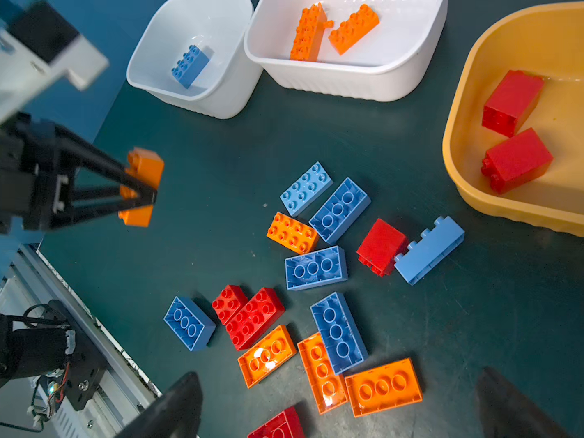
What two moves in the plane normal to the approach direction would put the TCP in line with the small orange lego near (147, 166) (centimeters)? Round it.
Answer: 17 cm left, then 3 cm up
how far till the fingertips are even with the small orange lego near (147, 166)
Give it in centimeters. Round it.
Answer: 19 cm
